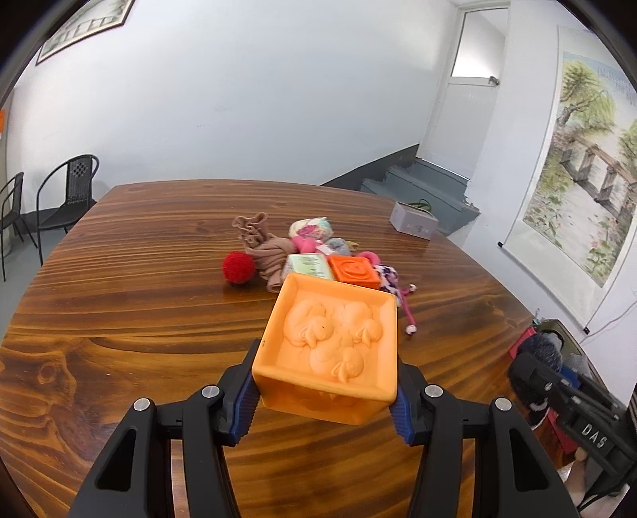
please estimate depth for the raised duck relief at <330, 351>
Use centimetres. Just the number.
9.0
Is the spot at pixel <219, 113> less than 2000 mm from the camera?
Yes.
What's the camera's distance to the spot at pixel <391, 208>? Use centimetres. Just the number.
76.1
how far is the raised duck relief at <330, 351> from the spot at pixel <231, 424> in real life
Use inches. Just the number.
1.8
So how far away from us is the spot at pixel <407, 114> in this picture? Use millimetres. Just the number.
1691
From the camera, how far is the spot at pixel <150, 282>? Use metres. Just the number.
0.256
